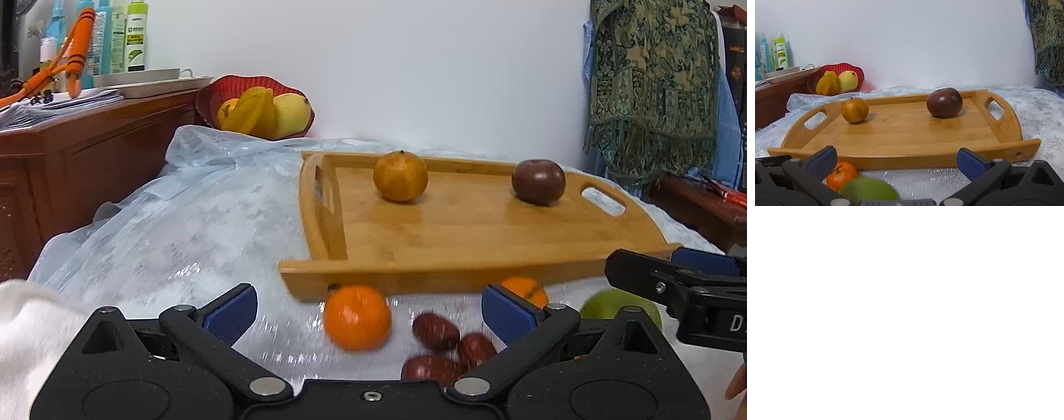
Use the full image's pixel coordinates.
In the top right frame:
the dark purple fruit seen at (944, 102) measured width:
6.5 cm
width of the dull orange fruit seen at (854, 109):
5.3 cm
the dull orange fruit seen at (854, 109) ↔ the wooden tray seen at (900, 138) distance:
10.9 cm
depth to the green fruit seen at (869, 189):
14.4 cm
camera range to the dark purple fruit seen at (944, 102):
32.3 cm
